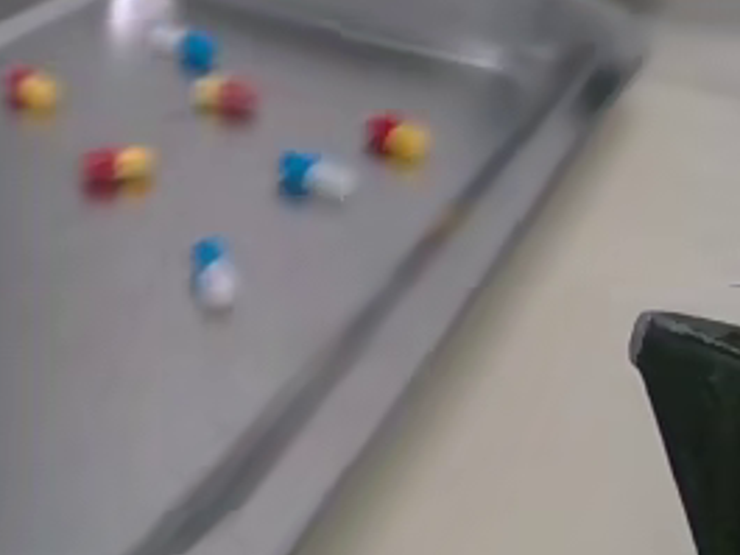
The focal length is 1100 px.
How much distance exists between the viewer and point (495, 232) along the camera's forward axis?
0.225 m

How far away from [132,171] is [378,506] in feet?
0.404

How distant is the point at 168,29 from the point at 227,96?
5.4 centimetres

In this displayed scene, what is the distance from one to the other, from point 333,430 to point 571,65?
192 millimetres

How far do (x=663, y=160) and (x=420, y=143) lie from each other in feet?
0.205

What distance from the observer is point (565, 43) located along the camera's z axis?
344 millimetres

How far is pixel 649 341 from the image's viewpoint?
105mm

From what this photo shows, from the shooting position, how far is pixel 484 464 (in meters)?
0.195

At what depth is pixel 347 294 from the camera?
0.242 metres

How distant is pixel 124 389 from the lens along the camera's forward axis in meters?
0.202

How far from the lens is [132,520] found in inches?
6.97

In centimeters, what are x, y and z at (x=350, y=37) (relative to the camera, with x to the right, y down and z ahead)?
(-0.7, -8.0, 36.7)

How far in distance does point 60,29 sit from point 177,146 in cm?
8.6

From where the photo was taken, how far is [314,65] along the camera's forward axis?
0.344m

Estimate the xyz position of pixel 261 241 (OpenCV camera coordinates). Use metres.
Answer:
(-0.025, -0.009, 0.255)

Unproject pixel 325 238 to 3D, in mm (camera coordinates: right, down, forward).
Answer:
(-11, -9, 260)

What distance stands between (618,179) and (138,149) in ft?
0.396

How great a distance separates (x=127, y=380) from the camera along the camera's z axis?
205 millimetres
